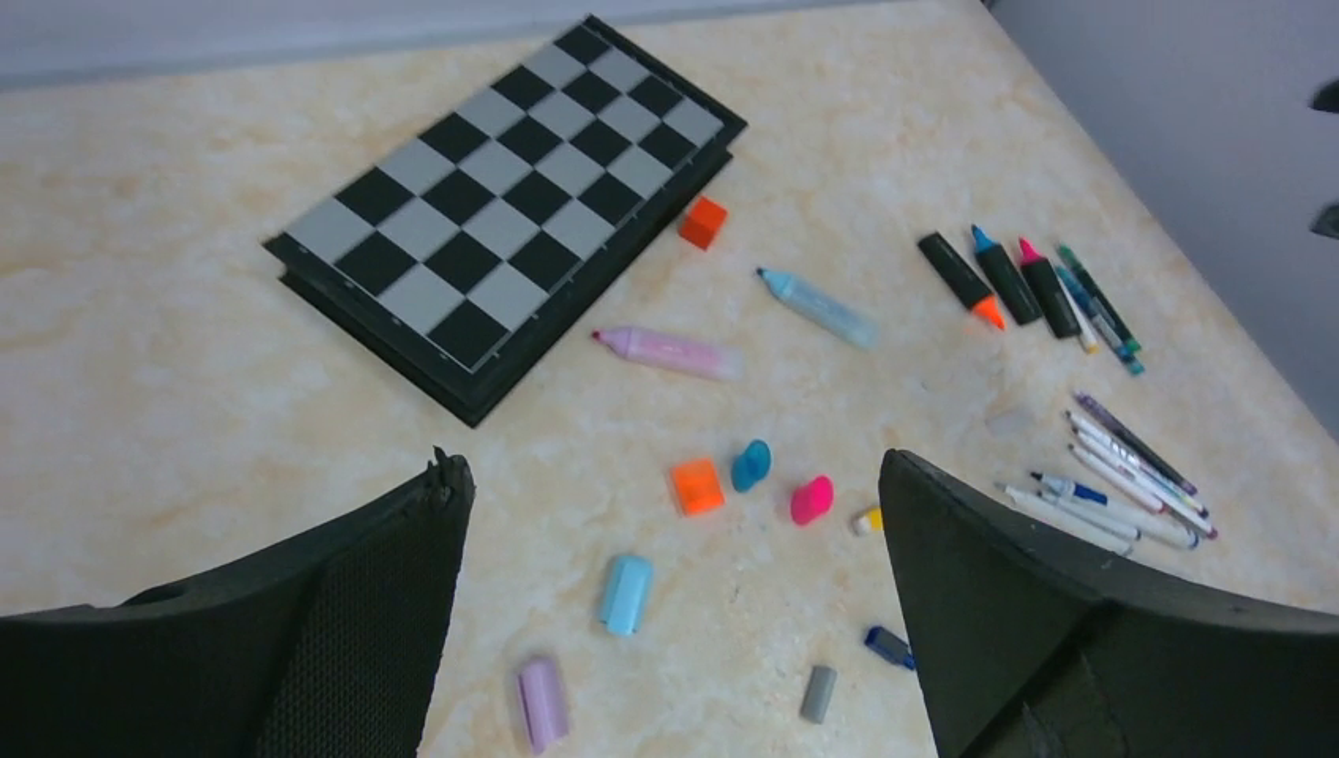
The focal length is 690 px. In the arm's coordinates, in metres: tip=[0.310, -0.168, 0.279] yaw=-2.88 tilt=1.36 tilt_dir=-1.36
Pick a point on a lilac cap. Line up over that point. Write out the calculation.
Lilac cap: pixel (542, 686)
Spot straight below the gripper: (563, 630)
Gap right in the picture ~ -0.010 m
Gap up in the picture ~ -0.030 m
Picture right, in the arm's axes = (cos(yaw), sin(yaw)) = (cos(-2.88), sin(-2.88)) = (-0.966, -0.259)
Picture up, in the arm's axes = (-sin(yaw), cos(yaw)) = (0.259, -0.966)
Move = gap right * picture right + gap up * picture up = -0.010 * (-0.966, -0.259) + (-0.030) * (0.259, -0.966) = (0.002, 0.032) m
Goal = tip + move = (0.310, -0.168) + (0.002, 0.032) = (0.312, -0.136) m
Distance to move = sqrt(0.002**2 + 0.032**2) = 0.032 m
Lined up before the move (within 0.02 m)? 0.032 >= 0.02, so no
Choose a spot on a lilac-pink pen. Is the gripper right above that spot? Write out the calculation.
Lilac-pink pen: pixel (652, 348)
Spot straight below the gripper: (563, 630)
Gap right in the picture ~ 0.043 m
Gap up in the picture ~ 0.178 m
Picture right, in the arm's axes = (cos(yaw), sin(yaw)) = (cos(-2.88), sin(-2.88)) = (-0.966, -0.259)
Picture up, in the arm's axes = (-sin(yaw), cos(yaw)) = (0.259, -0.966)
Move = gap right * picture right + gap up * picture up = 0.043 * (-0.966, -0.259) + 0.178 * (0.259, -0.966) = (0.005, -0.183) m
Goal = tip + move = (0.310, -0.168) + (0.005, -0.183) = (0.315, -0.351) m
Distance to move = sqrt(0.005**2 + (-0.183)**2) = 0.183 m
Lined up (within 0.02 m)? 0.183 >= 0.02, so no
